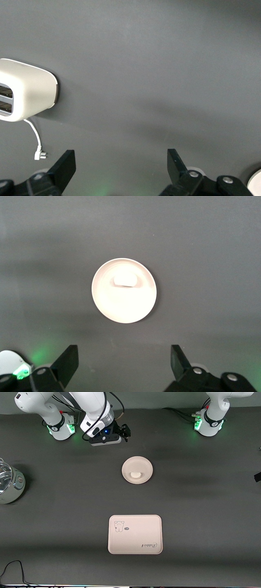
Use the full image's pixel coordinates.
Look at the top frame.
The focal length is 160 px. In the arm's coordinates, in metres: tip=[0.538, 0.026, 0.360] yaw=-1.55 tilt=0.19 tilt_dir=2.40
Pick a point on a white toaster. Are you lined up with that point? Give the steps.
White toaster: pixel (25, 90)
Where the gripper would land: (143, 94)
Error right in the image ≈ -0.296 m
Error up in the image ≈ 0.034 m
Image right, in the arm's axes = (cos(yaw), sin(yaw)) = (cos(-1.55), sin(-1.55)) = (0.021, -1.000)
Image up, in the arm's axes = (-sin(yaw), cos(yaw)) = (1.000, 0.021)
Move = error right × image right + error up × image up = -0.296 × (0.021, -1.000) + 0.034 × (1.000, 0.021) = (0.028, 0.297) m
Goal = tip + move = (0.538, 0.026) + (0.028, 0.297) = (0.566, 0.323) m
Length of the move = √(0.028² + 0.297²) = 0.298 m
Lined up (within 0.02 m)? 0.298 ≥ 0.02, so no
